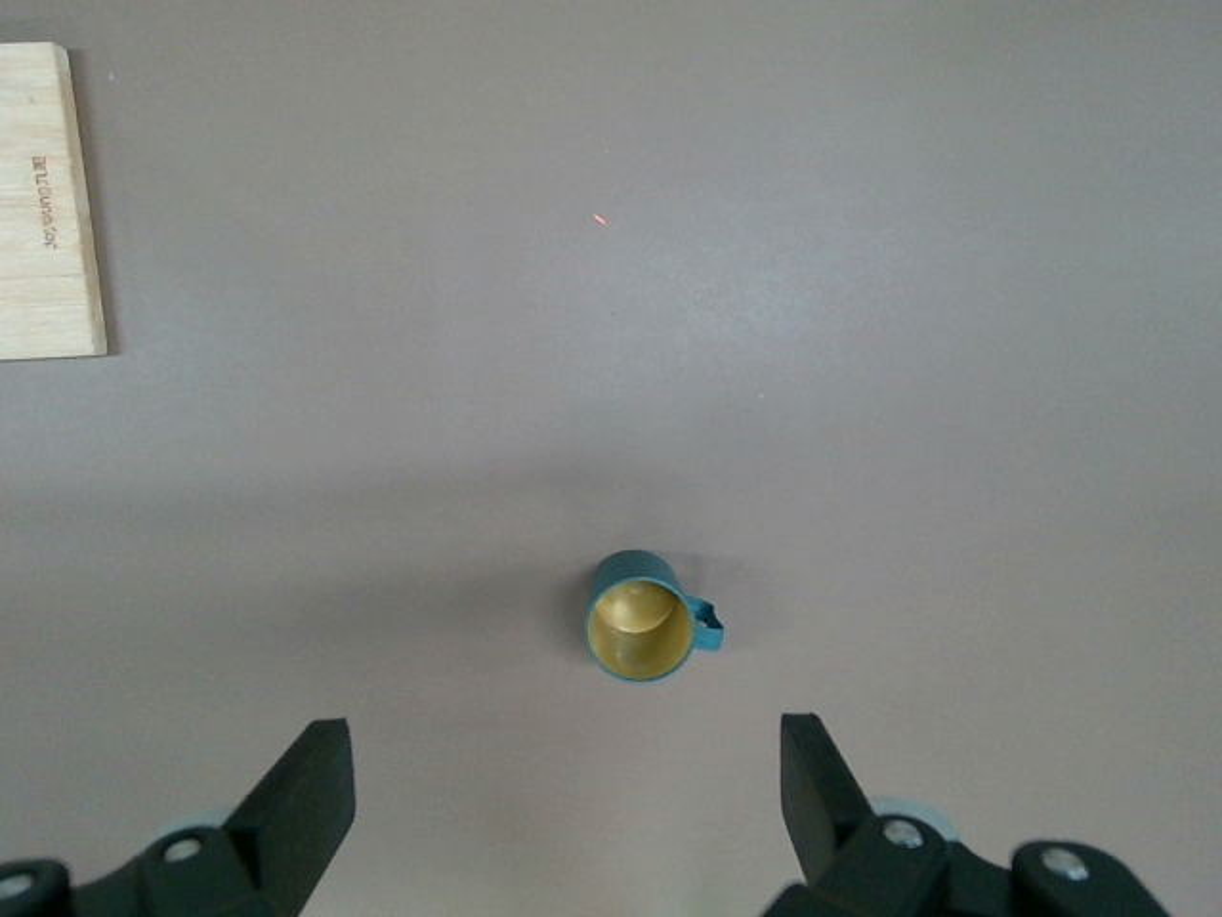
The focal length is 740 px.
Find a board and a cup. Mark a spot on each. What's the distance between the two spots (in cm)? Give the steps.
Board: at (48, 262), depth ≈ 58.1 cm
Cup: at (646, 625), depth ≈ 63.7 cm
Offset across the image ≈ 56.3 cm
Depth offset = 63.7 - 58.1 = 5.6 cm
Total distance = sqrt(offset across the image^2 + depth offset^2) = sqrt(56.3^2 + 5.6^2) = 56.6 cm
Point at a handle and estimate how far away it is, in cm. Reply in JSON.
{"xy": [711, 631], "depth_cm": 56.1}
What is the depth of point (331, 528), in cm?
62.8
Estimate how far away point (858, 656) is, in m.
0.645
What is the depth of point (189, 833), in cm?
10.8
